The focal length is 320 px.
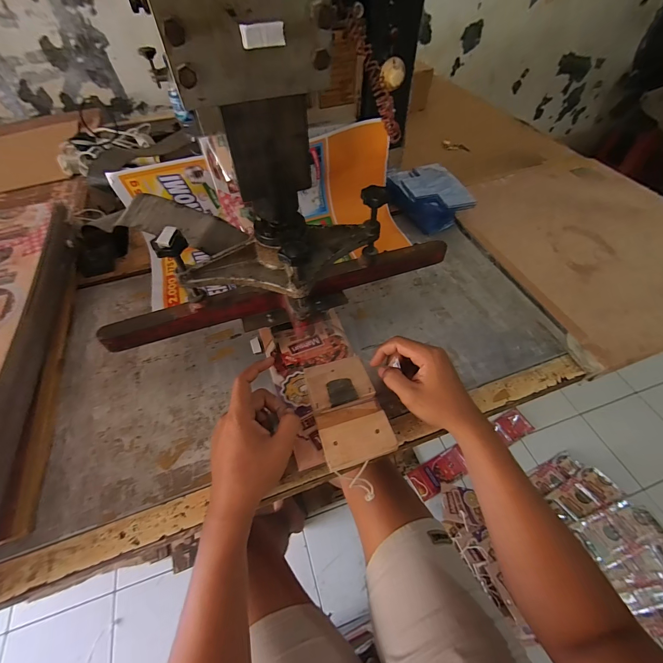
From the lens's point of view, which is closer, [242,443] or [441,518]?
[242,443]

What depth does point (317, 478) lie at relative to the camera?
0.376 meters

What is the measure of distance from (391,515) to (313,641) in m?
0.202

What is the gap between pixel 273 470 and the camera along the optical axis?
33.5 cm

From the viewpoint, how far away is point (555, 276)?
21.77 inches

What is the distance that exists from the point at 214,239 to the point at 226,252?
0.064 m

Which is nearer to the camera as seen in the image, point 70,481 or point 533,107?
point 70,481

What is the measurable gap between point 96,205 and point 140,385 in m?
0.454

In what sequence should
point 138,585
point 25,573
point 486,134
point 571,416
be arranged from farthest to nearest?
point 571,416 → point 138,585 → point 486,134 → point 25,573

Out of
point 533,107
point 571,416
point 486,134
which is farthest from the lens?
point 533,107

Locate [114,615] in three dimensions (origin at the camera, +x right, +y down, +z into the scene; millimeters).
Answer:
(-672, 880, 1001)

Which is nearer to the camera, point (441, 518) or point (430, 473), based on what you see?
point (441, 518)

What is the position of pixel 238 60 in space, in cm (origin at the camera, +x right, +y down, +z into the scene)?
(-6.5, -18.8, 22.4)

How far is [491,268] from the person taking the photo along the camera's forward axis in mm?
575

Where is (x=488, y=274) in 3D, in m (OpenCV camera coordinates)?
(0.276, -0.100, 0.566)

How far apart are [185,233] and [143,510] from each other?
332 millimetres

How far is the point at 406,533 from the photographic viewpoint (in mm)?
513

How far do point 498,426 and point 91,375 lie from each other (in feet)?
4.459

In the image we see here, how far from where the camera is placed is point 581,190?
0.711m

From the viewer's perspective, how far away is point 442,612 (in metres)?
0.441

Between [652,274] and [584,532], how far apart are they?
909 millimetres

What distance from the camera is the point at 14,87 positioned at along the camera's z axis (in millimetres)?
1209

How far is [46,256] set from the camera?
519 mm
